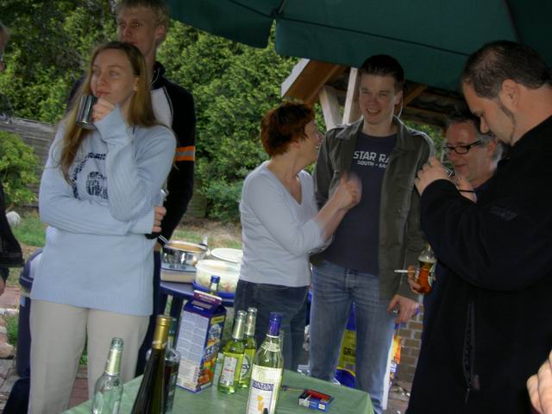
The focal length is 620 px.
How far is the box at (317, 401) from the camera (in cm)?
178.9
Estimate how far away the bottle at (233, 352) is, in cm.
178.6
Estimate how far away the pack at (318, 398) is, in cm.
178.9
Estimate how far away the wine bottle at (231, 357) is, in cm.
178.6
